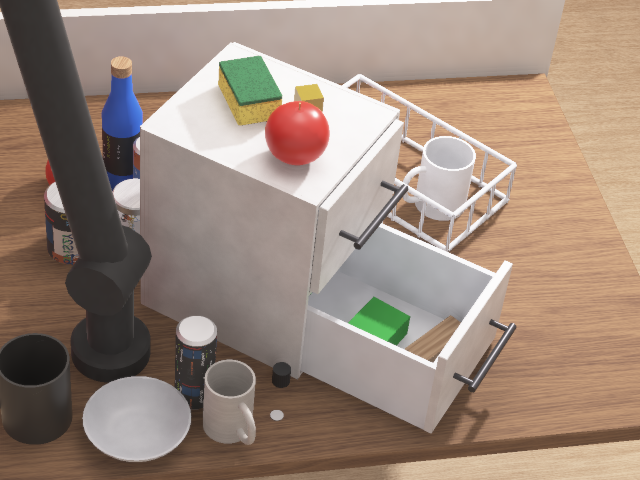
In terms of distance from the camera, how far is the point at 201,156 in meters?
1.85

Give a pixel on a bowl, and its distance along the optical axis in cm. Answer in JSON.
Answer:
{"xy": [136, 418], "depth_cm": 194.9}

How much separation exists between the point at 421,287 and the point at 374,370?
198 millimetres

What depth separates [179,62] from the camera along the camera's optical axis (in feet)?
7.98

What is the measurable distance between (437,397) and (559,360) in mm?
258

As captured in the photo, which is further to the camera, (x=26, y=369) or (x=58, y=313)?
(x=58, y=313)

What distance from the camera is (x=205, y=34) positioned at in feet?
7.88

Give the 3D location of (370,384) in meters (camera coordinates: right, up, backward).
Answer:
(0.067, -0.193, -1.972)

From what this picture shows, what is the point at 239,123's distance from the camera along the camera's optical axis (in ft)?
6.22

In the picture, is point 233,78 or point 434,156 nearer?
point 233,78

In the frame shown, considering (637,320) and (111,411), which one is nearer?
(111,411)

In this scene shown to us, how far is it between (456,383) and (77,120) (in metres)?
0.62

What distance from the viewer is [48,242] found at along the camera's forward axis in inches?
84.14

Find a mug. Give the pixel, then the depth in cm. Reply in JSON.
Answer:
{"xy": [443, 175], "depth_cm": 222.0}

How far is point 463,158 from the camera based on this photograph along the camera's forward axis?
228.0 centimetres

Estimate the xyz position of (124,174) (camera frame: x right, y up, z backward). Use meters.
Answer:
(-0.296, 0.099, -2.235)

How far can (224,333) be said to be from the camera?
204.7 cm

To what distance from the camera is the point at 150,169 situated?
1919 millimetres

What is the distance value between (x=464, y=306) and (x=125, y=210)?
0.49 metres
